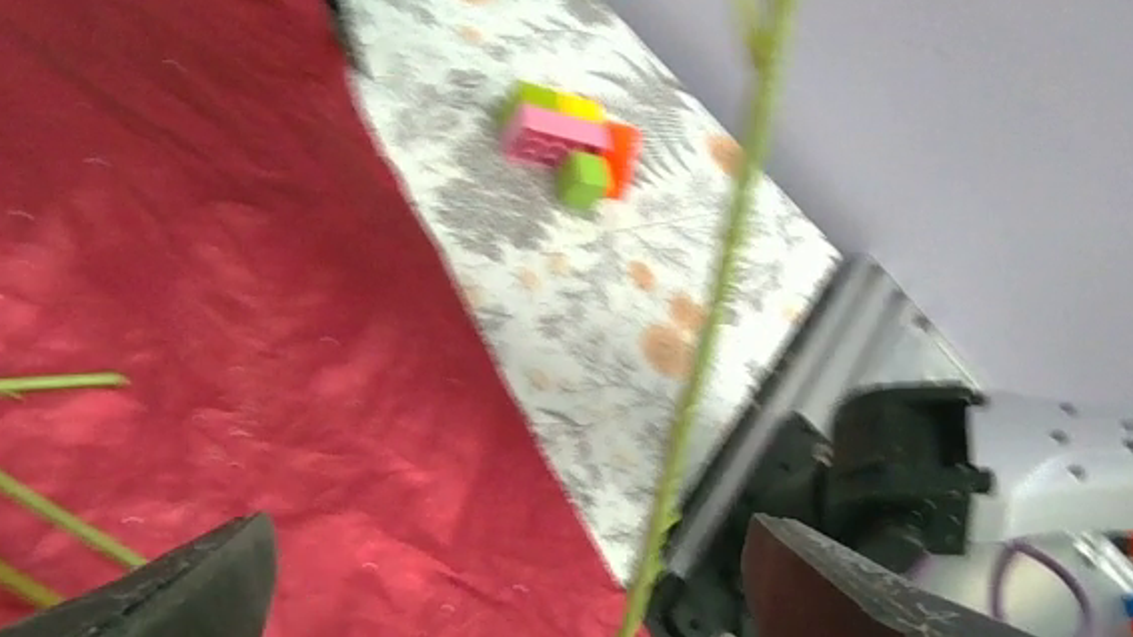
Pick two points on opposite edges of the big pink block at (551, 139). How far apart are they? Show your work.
Physical size ≈ 6.6 cm
Opposite edges: (505, 128), (602, 152)
Apparent size = √((602 − 505)² + (152 − 128)²) = 100 px
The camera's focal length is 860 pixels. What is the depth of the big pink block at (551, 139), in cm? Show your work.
Depth = focal length × physical size / apparent size = 860 × 6.6 / 100 = 56.8 cm
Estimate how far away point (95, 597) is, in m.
0.102
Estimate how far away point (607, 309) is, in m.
0.552
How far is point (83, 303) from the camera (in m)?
0.385
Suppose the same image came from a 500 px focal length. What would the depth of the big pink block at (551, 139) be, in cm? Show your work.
Depth = focal length × physical size / apparent size = 500 × 6.6 / 100 = 33.0 cm
